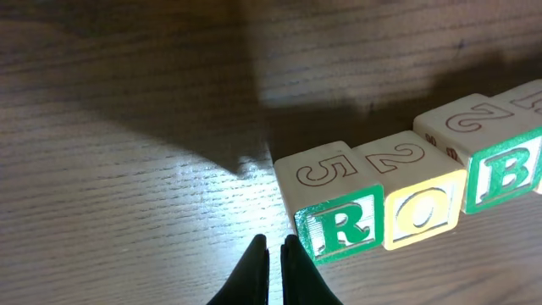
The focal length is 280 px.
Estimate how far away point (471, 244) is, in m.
0.17
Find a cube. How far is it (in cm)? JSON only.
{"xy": [332, 191], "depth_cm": 8.3}
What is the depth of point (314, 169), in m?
0.10
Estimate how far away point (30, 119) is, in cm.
8.3
